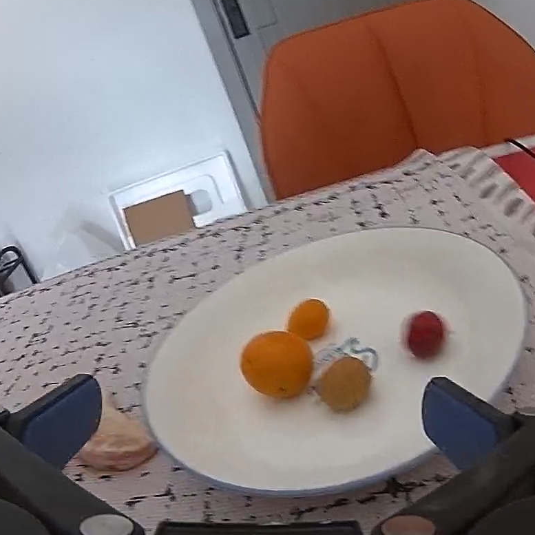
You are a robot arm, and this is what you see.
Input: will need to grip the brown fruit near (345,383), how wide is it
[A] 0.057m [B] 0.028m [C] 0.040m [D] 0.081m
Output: B
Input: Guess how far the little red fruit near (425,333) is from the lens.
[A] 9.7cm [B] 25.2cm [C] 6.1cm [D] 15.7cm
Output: B
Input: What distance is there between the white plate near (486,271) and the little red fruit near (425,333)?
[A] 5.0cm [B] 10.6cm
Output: A
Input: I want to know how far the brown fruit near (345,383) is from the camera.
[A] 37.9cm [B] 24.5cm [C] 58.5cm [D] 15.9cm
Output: B
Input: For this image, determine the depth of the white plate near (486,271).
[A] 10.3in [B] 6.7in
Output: A
